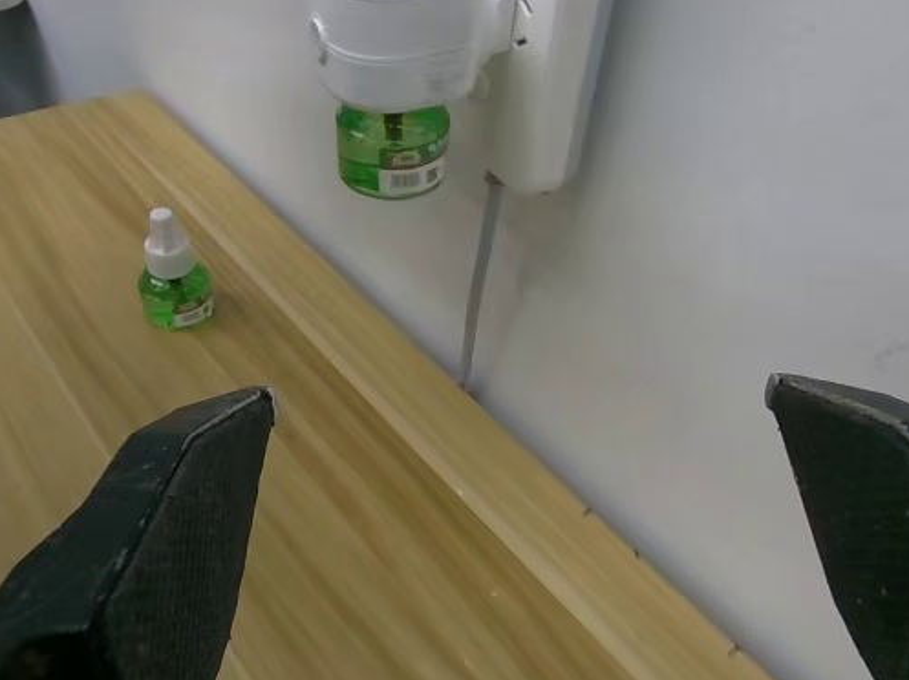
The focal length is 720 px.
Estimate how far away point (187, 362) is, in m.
0.459
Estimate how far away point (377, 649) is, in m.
0.339
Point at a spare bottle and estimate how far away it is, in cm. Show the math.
Location: (171, 278)
Edges: (157, 207), (185, 328)
Apparent size = sqrt((185 - 157)^2 + (328 - 207)^2) = 124 px
Actual size: about 8.3 cm
Distance = focal length * actual size / apparent size = 720 * 8.3 / 124 = 48.2 cm
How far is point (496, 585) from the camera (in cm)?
36.7
